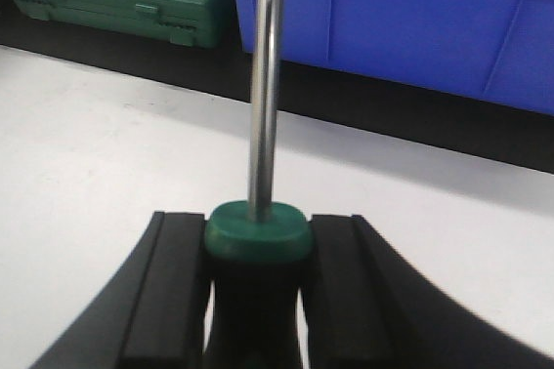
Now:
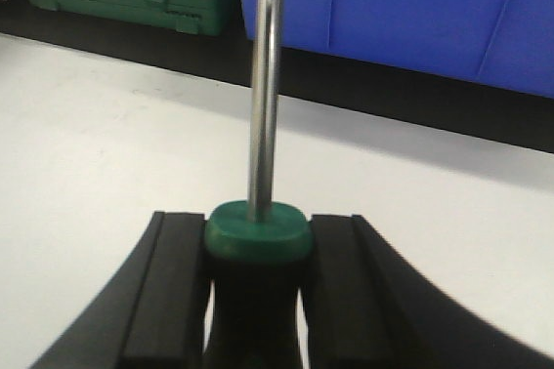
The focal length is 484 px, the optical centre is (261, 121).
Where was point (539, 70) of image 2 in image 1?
[549, 89]
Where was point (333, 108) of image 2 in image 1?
[333, 125]
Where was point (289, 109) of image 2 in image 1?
[288, 126]
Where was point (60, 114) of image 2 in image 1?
[48, 130]
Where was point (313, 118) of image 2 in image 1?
[311, 135]
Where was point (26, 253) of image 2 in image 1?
[9, 280]
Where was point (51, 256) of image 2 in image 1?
[34, 284]
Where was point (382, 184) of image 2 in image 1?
[383, 207]
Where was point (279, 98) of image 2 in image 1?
[277, 113]
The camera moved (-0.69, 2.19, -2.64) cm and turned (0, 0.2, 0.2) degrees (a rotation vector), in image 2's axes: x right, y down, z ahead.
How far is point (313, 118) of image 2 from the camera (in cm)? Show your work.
Same point in image 1: (311, 135)
Lens distortion: small
Without the rotation = (311, 135) rotated by (0, -0.2, -0.2) degrees = (309, 135)
Shift in y = 135 - 118 = 17 px
Pixels from centre = 135 - 121 = 14 px
Depth = (focal length * move down - pixels from centre * move ahead) / shift = (484 * 2.19 - 14 * (-2.64)) / 17 = (1059.96 - (-36.96)) / 17 = 1096.92 / 17 = 64.5 cm
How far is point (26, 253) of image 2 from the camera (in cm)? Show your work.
Same point in image 1: (9, 280)
Lens distortion: small
Without the rotation = (9, 280) rotated by (0, -0.2, -0.2) degrees = (7, 281)
Shift in y = 281 - 253 = 28 px
Pixels from centre = 281 - 121 = 160 px
Depth = (focal length * move down - pixels from centre * move ahead) / shift = (484 * 2.19 - 160 * (-2.64)) / 28 = (1059.96 - (-422.4)) / 28 = 1482.36 / 28 = 52.9 cm
